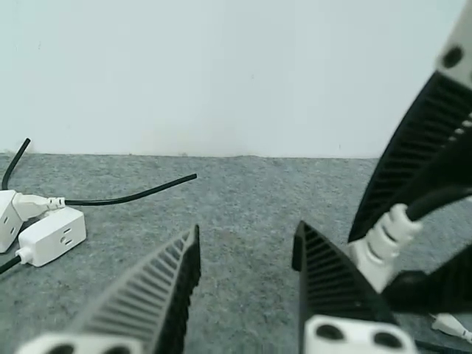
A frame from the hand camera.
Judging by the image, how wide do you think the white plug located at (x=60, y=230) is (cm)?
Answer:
3.4 cm
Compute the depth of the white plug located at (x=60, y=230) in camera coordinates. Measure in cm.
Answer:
27.3 cm
